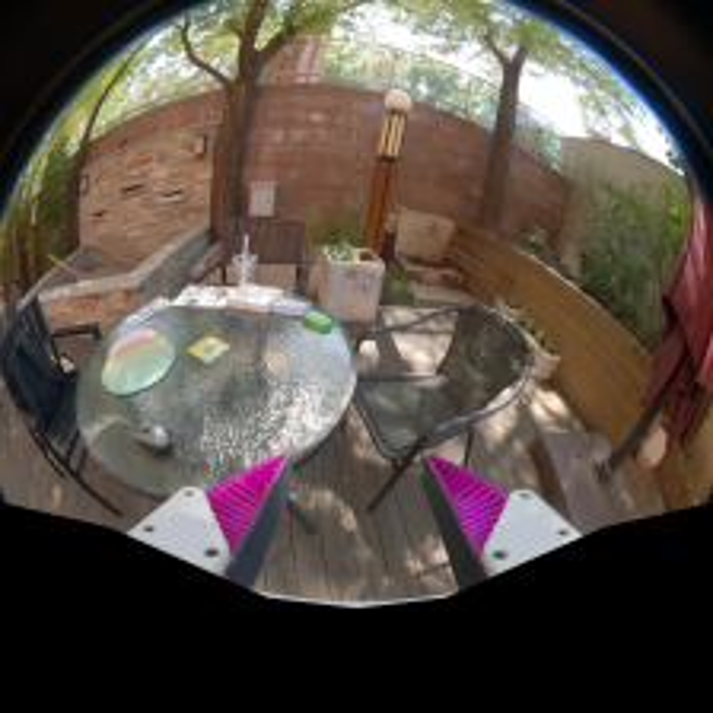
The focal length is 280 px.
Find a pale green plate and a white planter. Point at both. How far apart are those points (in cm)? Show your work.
Pale green plate: pixel (138, 367), depth ≈ 52.3 cm
White planter: pixel (351, 291), depth ≈ 211.6 cm
Gap across the image ≈ 72.3 cm
Depth gap = 211.6 - 52.3 = 159.3 cm
Straight-line distance = √(gap across the image² + depth gap²) = √(72.3² + 159.3²) = 174.9 cm
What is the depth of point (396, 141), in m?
1.853
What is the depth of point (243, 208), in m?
3.068
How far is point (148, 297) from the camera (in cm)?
164.8
